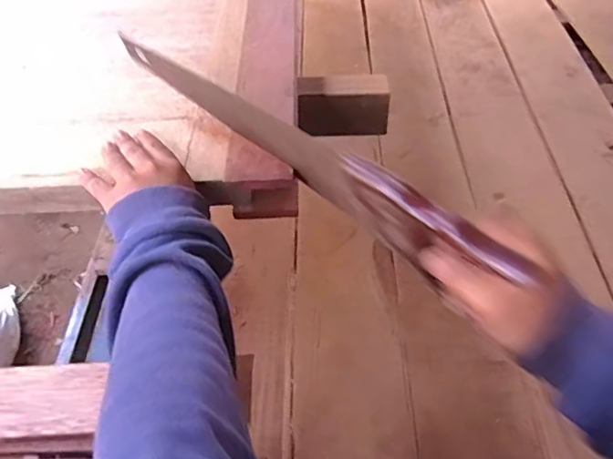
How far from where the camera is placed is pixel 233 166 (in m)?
0.52

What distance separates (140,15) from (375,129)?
0.37 metres

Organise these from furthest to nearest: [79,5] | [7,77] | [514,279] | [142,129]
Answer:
[79,5] → [7,77] → [142,129] → [514,279]

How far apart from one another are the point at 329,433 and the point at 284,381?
0.11 meters

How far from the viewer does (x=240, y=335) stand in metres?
0.96

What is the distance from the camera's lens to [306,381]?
90.3cm

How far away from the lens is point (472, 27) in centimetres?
164.0

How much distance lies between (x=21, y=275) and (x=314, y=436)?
1.53m

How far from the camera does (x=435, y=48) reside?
1.56 meters

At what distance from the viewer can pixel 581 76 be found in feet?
4.70

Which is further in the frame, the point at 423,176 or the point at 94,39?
the point at 423,176

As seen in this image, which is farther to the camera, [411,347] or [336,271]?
[336,271]

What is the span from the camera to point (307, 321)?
0.99 m

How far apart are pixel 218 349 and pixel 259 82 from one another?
35.2cm

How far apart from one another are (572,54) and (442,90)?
1.424 ft

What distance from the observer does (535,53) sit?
154.3cm

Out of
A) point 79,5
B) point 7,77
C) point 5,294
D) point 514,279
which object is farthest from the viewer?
point 5,294

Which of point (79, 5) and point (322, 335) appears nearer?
point (79, 5)

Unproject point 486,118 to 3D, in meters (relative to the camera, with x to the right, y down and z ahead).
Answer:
(0.432, -0.266, 1.317)

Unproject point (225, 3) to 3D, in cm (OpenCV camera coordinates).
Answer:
(-11.4, -32.0, 77.5)

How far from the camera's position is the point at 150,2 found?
2.651 ft

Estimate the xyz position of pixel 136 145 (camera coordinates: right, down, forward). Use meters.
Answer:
(-0.168, -0.083, 0.543)

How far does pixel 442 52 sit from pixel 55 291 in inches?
59.53
